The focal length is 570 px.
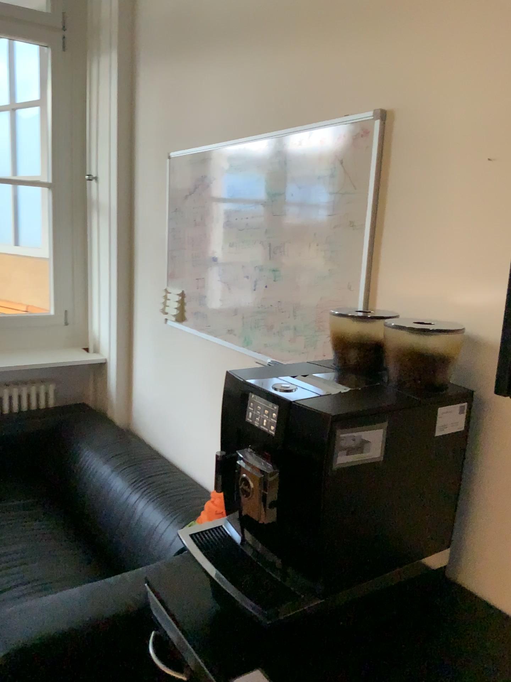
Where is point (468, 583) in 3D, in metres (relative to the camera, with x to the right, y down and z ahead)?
(0.45, 0.53, 1.20)

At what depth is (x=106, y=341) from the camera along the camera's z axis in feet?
10.2

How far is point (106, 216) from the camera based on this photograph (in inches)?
117

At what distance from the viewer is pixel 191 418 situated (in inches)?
89.4

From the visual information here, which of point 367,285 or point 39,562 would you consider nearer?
point 367,285

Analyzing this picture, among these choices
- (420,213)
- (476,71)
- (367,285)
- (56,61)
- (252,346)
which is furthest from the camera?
(56,61)

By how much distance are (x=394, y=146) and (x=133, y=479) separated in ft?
5.23

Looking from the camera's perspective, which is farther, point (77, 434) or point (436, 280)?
point (77, 434)

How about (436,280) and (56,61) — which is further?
(56,61)

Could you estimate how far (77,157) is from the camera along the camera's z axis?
10.1 ft

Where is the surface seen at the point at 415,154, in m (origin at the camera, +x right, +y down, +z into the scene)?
(0.36, -0.40, 1.27)

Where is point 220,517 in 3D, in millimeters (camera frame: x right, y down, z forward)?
(-89, 484, 1495)

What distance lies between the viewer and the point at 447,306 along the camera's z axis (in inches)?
47.9

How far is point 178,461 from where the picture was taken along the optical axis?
7.75ft

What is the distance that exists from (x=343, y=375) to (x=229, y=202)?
0.94 meters

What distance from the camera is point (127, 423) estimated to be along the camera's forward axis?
288 centimetres

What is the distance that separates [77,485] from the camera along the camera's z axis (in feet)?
8.13

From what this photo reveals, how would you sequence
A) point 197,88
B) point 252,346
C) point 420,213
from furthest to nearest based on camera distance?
1. point 197,88
2. point 252,346
3. point 420,213

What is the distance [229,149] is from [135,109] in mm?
929

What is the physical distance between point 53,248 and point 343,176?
7.35 ft

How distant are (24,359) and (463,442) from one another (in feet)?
8.31

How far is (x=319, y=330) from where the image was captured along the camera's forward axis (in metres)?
1.56

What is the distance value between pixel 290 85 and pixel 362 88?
1.00ft
